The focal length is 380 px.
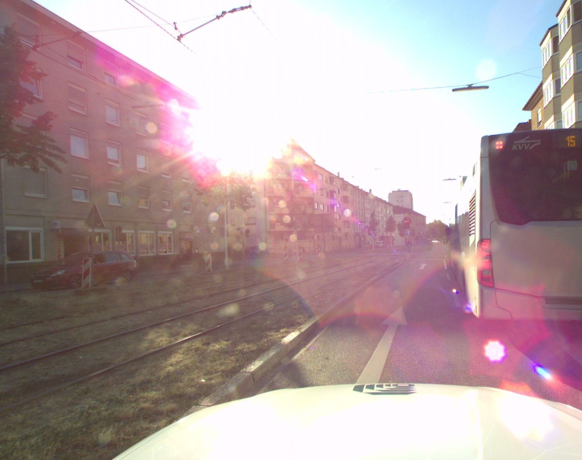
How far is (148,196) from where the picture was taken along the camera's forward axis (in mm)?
31945

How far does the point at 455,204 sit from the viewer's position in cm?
1239

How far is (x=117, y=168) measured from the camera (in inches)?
1155

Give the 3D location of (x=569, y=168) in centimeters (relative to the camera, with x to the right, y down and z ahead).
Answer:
(374, -83, 439)

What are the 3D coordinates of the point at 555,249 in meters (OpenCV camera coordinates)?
(3.55, 0.25, 4.40)

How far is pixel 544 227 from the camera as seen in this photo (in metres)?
4.50

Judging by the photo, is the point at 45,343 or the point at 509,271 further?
the point at 45,343

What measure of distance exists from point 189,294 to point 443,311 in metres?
8.32

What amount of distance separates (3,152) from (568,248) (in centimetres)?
1388

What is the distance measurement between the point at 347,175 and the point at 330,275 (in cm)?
740

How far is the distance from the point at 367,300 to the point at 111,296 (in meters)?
8.18

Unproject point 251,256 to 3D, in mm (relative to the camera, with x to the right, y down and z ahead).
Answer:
(-5192, 4010, 59707)

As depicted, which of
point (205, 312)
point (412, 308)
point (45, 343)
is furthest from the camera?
point (205, 312)

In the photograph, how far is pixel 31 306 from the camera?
11652 mm

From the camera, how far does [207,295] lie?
42.0ft

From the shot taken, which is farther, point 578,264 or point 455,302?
point 455,302

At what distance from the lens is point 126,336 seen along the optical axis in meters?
7.31

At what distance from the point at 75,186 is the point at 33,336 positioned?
2079cm

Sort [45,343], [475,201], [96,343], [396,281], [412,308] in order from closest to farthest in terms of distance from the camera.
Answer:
[475,201] → [96,343] → [45,343] → [412,308] → [396,281]

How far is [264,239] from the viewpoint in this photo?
6307 cm

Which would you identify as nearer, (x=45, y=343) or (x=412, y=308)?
(x=45, y=343)

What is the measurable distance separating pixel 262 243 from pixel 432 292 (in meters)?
53.3

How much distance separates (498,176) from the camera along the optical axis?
4.76m
